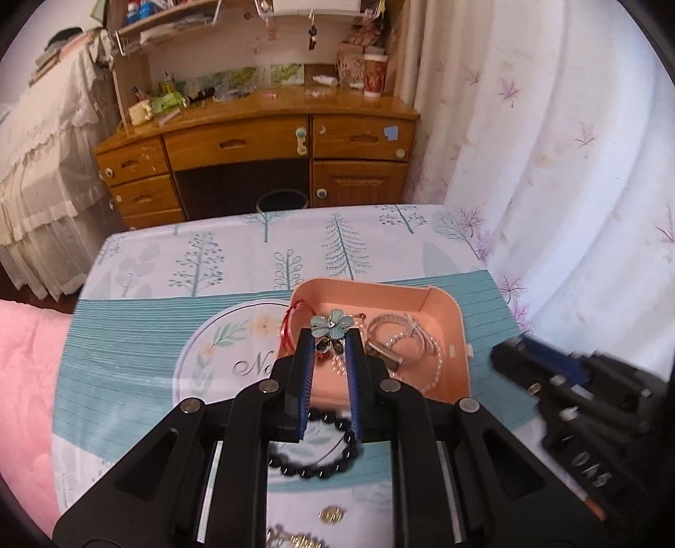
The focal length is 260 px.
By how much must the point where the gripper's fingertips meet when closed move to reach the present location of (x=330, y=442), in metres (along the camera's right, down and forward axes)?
(0.000, 0.143, 0.089)

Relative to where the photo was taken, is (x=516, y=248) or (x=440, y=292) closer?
(x=440, y=292)

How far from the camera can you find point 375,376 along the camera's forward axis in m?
0.09

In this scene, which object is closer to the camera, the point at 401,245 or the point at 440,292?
the point at 440,292

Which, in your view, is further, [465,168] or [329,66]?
[329,66]

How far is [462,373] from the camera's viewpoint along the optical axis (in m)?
0.23

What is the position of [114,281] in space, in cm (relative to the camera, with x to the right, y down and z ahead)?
(-37.4, 2.5, 33.2)

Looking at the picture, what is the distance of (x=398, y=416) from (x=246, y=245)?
37.6 cm

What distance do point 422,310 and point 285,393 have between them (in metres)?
0.28

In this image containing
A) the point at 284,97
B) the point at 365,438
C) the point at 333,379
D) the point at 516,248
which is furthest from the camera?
the point at 284,97

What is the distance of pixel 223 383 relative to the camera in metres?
0.25

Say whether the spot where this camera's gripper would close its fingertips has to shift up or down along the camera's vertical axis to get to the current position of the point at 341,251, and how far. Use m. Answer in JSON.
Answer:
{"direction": "up", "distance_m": 0.059}

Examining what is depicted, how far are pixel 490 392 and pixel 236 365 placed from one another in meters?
0.31

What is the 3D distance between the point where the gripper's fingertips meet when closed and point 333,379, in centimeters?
15.8

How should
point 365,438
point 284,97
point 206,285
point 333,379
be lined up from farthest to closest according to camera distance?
point 284,97 > point 206,285 > point 333,379 > point 365,438

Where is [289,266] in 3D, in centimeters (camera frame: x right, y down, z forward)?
(-6.0, -0.1, 37.3)

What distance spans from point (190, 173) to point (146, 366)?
818 mm

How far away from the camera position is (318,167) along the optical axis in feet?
2.92

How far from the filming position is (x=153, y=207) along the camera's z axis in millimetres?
916

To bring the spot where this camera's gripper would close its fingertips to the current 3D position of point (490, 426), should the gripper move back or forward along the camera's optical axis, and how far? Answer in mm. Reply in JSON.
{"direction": "back", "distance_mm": 78}

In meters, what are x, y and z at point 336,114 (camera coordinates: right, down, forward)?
(0.017, -0.493, 0.735)

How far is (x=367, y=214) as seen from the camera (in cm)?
46.1

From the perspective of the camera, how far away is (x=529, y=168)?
1.193 ft

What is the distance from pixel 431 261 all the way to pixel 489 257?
0.839 feet

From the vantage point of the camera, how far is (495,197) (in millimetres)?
482

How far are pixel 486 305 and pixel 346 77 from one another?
1146 mm

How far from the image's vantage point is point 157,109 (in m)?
0.82
